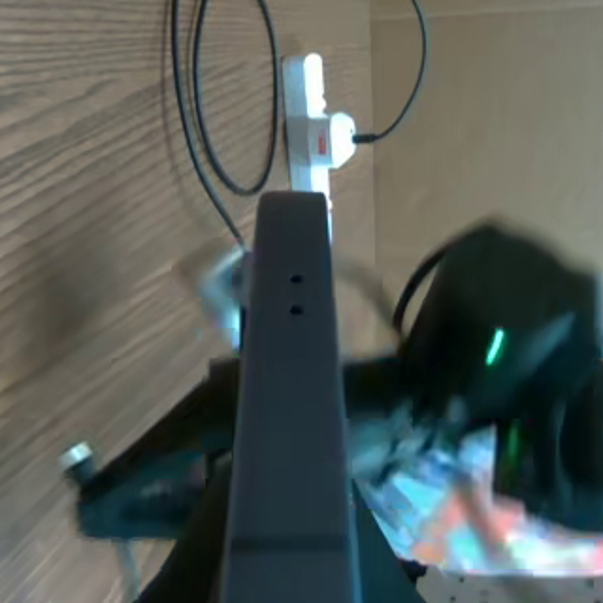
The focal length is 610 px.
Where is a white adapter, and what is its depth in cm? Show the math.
Position in the image: (319, 130)
Edge pixels: (288, 131), (355, 126)
Apparent span = sqrt((355 - 288)^2 + (131 - 126)^2) = 67 px
True span: about 6.8 cm
Distance = focal length * true span / apparent span = 610 * 6.8 / 67 = 61.9 cm
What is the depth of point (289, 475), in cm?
7.6
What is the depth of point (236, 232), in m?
0.492
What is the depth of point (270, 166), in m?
0.568
